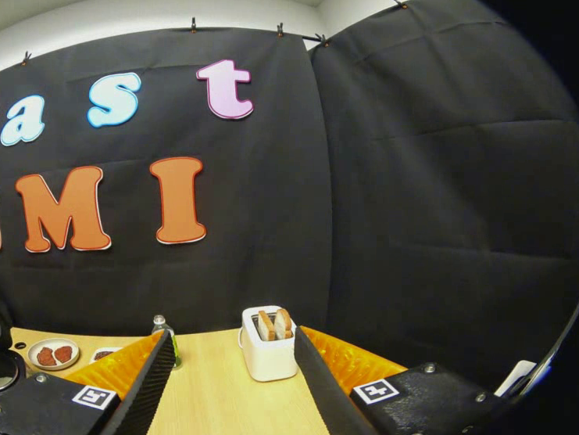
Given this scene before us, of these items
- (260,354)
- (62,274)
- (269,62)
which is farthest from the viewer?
(269,62)

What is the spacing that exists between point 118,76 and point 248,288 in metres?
0.955

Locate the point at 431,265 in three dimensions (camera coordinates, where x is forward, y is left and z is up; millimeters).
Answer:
(621, -417, -147)

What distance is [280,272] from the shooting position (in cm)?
85.8

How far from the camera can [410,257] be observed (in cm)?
68.2

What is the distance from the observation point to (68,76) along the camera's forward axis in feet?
1.546

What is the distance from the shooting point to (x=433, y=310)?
0.600m

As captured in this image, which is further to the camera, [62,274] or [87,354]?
[62,274]

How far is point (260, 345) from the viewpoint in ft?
1.499

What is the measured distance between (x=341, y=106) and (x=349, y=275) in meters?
0.698

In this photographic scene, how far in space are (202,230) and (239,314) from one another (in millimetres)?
372

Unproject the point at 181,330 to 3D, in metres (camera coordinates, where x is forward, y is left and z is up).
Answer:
(0.747, 0.364, -0.465)

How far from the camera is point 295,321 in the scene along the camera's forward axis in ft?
2.994

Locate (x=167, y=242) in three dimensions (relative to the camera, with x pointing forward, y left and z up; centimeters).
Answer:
(69.8, 37.2, -8.7)

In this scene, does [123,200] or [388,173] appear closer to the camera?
[123,200]

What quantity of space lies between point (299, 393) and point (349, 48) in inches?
49.08

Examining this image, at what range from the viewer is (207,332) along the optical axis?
2.561ft

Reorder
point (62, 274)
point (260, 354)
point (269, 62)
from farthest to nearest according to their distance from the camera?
point (269, 62) → point (62, 274) → point (260, 354)

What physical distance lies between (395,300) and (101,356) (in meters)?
0.949

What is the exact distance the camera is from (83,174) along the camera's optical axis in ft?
1.841

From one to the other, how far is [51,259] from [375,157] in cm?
116.0

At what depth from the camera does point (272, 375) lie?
47.5 cm
